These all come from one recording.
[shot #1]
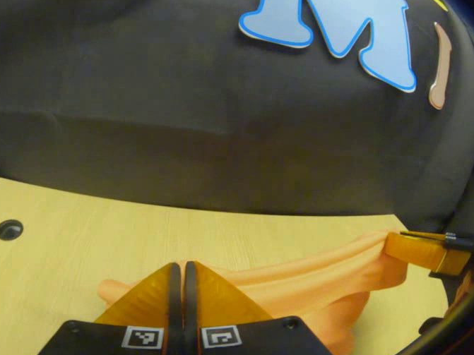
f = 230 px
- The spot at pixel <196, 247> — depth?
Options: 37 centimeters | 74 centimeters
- 37 centimeters
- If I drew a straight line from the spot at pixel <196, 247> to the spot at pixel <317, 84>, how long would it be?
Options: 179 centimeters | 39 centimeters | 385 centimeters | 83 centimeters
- 39 centimeters
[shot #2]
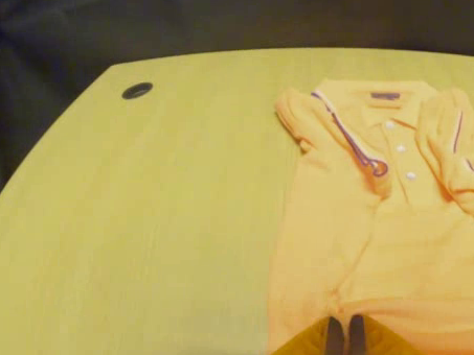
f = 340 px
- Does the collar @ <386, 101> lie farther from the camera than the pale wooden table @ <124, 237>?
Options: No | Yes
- Yes
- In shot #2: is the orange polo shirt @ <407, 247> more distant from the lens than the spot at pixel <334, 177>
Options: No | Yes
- No
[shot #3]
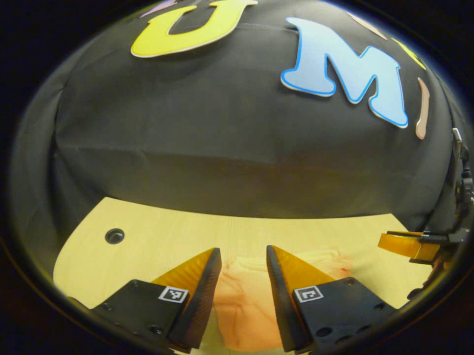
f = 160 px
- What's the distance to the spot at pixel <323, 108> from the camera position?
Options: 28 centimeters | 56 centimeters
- 28 centimeters
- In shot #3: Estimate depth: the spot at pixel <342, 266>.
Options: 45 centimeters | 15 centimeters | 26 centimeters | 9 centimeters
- 26 centimeters
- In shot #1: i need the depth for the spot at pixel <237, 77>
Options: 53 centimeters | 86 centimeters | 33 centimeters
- 33 centimeters
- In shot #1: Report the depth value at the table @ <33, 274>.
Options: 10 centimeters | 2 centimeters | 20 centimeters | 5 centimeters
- 20 centimeters
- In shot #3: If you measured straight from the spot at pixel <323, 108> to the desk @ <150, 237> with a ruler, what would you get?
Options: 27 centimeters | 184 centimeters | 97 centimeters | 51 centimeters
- 51 centimeters
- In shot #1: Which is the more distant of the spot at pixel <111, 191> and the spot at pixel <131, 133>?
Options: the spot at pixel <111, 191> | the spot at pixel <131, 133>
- the spot at pixel <111, 191>
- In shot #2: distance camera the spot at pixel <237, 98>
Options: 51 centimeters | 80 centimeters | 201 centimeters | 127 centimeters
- 51 centimeters
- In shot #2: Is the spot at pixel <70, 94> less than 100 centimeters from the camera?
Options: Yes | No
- Yes
